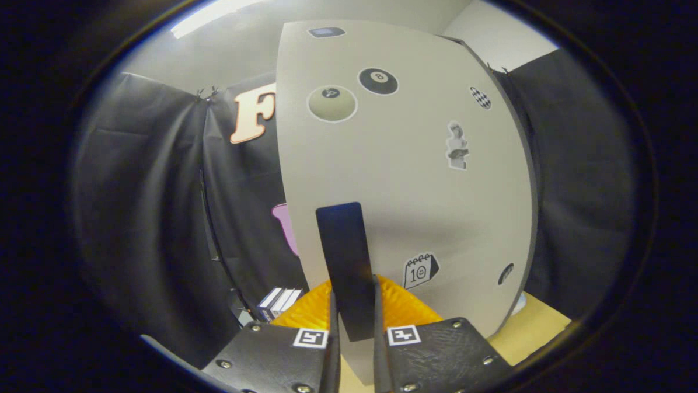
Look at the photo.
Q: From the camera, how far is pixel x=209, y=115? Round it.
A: From the lens, pixel x=209, y=115 is about 71 cm away.
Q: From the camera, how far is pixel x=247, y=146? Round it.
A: From the lens, pixel x=247, y=146 is about 71 cm away.
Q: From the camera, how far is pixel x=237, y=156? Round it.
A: From the lens, pixel x=237, y=156 is about 71 cm away.
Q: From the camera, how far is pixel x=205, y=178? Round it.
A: From the lens, pixel x=205, y=178 is about 69 cm away.
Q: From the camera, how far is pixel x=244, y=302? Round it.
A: From the lens, pixel x=244, y=302 is about 69 cm away.
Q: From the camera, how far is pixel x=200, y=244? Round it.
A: From the lens, pixel x=200, y=244 is about 62 cm away.
